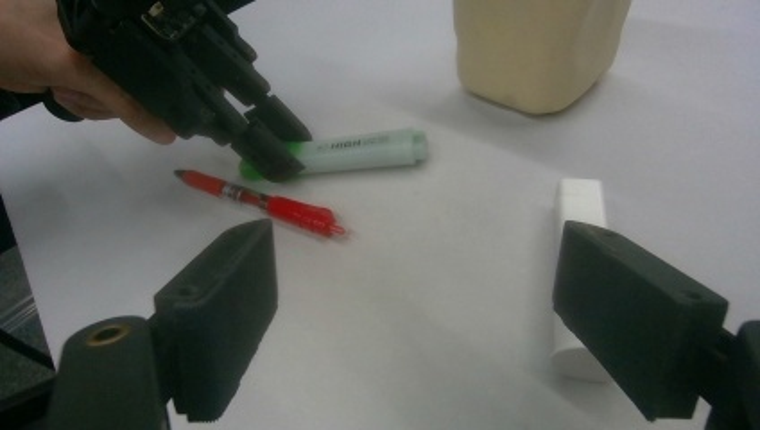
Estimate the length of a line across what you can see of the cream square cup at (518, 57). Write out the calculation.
Physical size ~ 9.6 cm
Edges: (457, 57), (613, 57)
Size in pixels = 613 - 457 = 156 px
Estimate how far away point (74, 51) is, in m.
0.190
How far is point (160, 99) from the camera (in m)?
0.187
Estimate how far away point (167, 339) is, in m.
0.062
